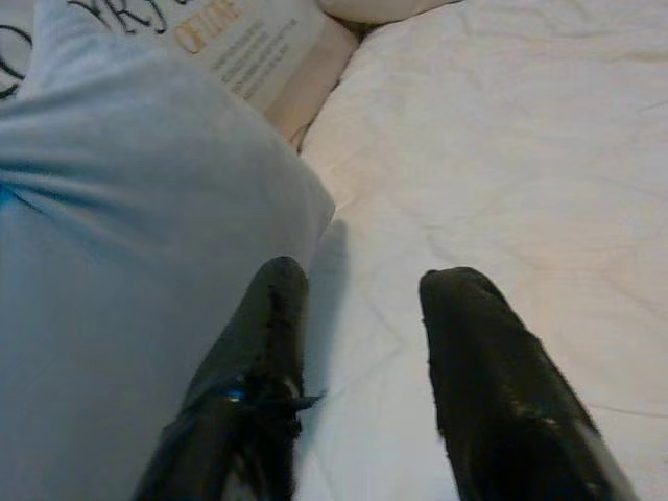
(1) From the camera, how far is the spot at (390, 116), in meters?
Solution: approximately 0.638 meters
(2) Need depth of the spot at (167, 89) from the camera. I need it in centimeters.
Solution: approximately 27.9 centimeters
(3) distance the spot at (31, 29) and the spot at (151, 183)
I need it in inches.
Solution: approximately 11.1 inches
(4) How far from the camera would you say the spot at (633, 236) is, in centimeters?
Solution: approximately 30.4 centimeters
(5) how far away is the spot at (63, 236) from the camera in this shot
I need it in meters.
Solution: approximately 0.215 meters
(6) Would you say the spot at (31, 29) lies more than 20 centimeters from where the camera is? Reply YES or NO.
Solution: YES
